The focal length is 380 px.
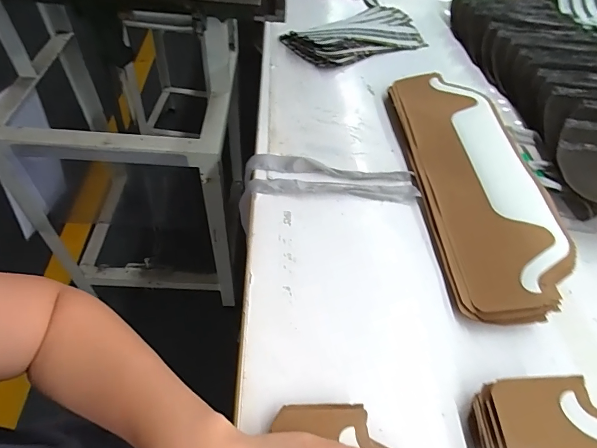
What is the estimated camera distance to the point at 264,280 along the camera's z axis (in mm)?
406

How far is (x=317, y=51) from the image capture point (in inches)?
27.09

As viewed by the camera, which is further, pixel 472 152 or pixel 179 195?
pixel 179 195

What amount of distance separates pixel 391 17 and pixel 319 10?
0.595ft

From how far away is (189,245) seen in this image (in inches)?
40.93

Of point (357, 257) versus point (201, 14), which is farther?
point (201, 14)

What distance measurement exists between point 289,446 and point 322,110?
0.488 m

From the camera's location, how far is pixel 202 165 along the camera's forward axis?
2.288 ft

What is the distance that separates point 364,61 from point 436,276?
1.513 feet

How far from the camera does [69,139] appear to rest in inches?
25.74

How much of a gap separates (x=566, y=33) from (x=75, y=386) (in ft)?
3.127

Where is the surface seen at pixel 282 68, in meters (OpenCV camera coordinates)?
(-0.028, -0.275, 0.675)

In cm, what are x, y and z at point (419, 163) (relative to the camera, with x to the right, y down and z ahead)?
(16.7, -8.4, 52.6)

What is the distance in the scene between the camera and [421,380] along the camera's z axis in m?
0.363

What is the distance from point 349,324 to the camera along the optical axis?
392mm

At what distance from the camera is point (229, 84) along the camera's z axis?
2.615 feet

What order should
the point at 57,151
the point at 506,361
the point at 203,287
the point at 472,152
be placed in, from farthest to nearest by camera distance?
the point at 203,287 > the point at 57,151 > the point at 472,152 > the point at 506,361

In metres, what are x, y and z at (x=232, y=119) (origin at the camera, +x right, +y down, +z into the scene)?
(-0.191, -0.304, 1.103)

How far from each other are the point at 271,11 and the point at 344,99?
17.7 cm

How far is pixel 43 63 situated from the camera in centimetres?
78.9

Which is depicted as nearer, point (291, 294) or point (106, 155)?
point (291, 294)

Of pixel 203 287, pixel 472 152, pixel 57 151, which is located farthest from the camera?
pixel 203 287

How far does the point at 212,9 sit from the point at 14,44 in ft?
1.356
